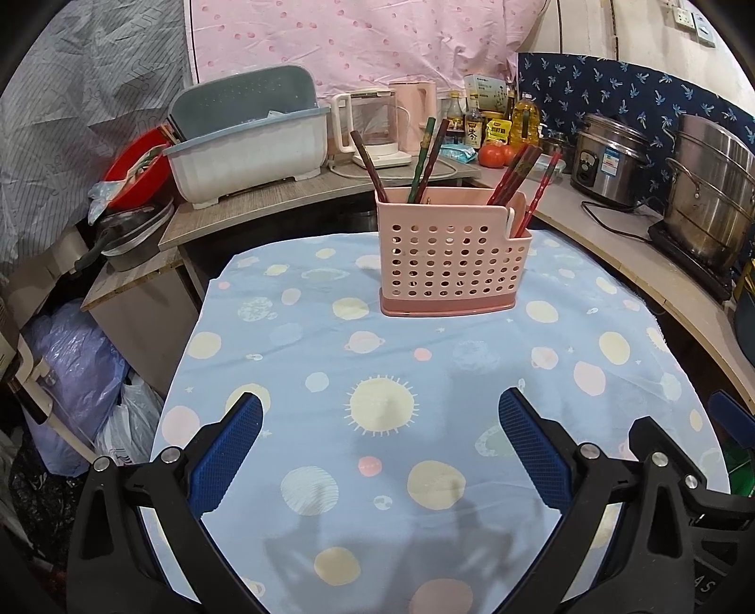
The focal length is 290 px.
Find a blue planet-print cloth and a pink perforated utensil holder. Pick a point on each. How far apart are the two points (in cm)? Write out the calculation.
Blue planet-print cloth: at (401, 392), depth: about 27.8 cm
Pink perforated utensil holder: at (452, 255), depth: about 31.0 cm
Gap across the image: about 15.3 cm
Depth gap = 31.0 - 27.8 = 3.2 cm
Total distance = sqrt(gap across the image^2 + depth gap^2) = sqrt(15.3^2 + 3.2^2) = 15.6 cm
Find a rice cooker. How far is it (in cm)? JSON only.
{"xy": [609, 165], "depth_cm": 54.3}
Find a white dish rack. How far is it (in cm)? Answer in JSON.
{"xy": [250, 151], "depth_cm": 53.5}
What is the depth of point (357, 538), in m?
0.172
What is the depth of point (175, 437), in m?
0.225
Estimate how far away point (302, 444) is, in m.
0.236
